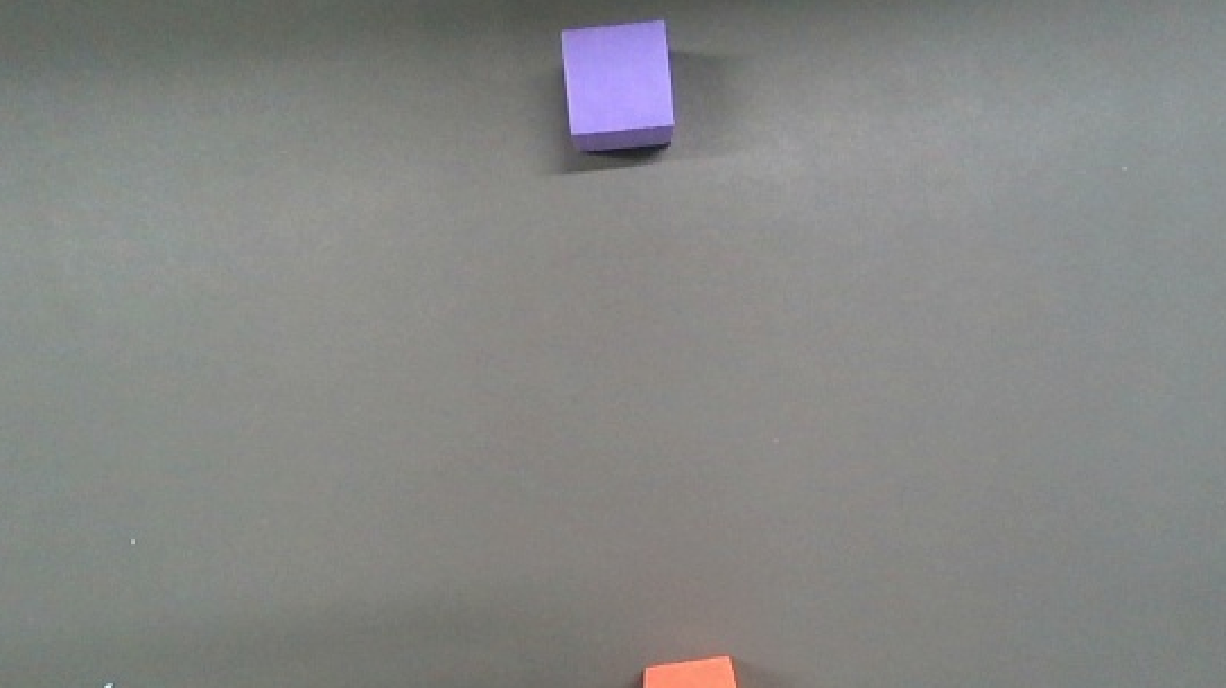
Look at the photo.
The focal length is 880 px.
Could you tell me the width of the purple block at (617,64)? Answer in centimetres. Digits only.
6.0

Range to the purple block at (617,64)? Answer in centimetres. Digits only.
51.0

